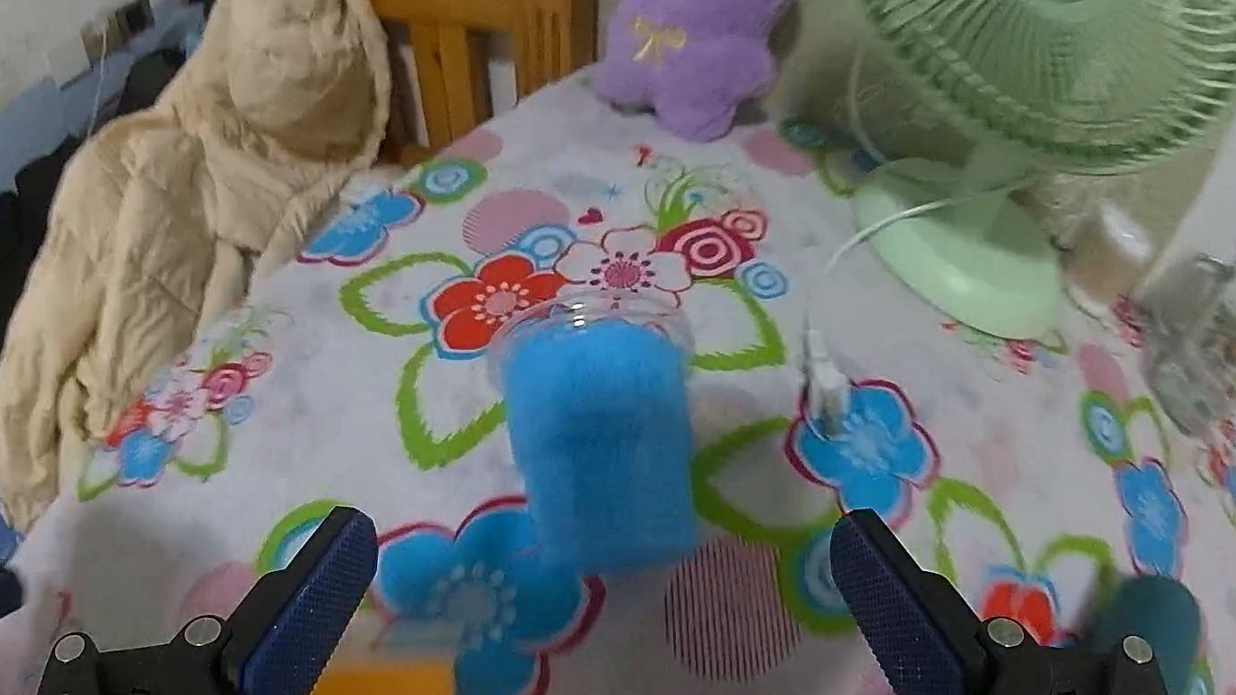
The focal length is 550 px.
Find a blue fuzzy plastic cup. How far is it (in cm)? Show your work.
Location: (599, 434)
Edges: (511, 448), (690, 413)
Apparent size = sqrt((690 - 511)^2 + (448 - 413)^2) = 182 px
Physical size: about 5.8 cm
Depth = focal length * physical size / apparent size = 550 * 5.8 / 182 = 17.5 cm
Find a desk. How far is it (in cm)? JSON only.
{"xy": [323, 390], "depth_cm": 23.5}
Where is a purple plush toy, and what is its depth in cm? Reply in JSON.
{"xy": [697, 6], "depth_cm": 31.4}
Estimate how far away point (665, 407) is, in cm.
16.8
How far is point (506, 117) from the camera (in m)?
0.40
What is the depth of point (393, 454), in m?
0.22
